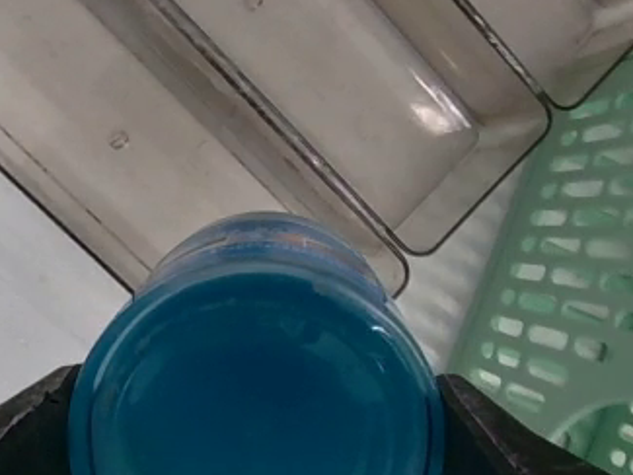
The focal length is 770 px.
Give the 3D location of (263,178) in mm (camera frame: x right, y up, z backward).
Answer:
(-22, 25, -325)

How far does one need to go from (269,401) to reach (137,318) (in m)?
0.027

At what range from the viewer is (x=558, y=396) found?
26.1cm

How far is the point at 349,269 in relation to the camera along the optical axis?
14.5 cm

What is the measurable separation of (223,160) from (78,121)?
0.060 m

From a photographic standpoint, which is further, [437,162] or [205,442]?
[437,162]

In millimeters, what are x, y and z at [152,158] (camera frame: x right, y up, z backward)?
(-67, 32, -314)

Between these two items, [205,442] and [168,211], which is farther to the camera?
[168,211]

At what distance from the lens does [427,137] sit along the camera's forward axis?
0.341m

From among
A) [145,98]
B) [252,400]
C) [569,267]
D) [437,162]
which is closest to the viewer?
[252,400]

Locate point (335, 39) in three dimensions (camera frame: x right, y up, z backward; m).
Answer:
(0.008, 0.083, -0.330)

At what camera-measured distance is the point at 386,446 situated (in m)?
0.130

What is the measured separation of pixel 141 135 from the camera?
0.313m

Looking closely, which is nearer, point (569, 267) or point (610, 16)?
point (569, 267)

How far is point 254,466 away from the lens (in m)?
0.131

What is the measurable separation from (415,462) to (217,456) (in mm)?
34

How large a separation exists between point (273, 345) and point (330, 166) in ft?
0.668

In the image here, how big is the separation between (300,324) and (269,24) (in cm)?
22.3

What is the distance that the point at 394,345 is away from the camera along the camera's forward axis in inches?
5.03

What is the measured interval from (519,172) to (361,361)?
0.798 feet

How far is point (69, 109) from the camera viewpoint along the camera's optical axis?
1.006ft

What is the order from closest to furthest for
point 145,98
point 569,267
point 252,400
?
1. point 252,400
2. point 569,267
3. point 145,98

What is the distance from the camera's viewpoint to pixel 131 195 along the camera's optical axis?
31.2 cm
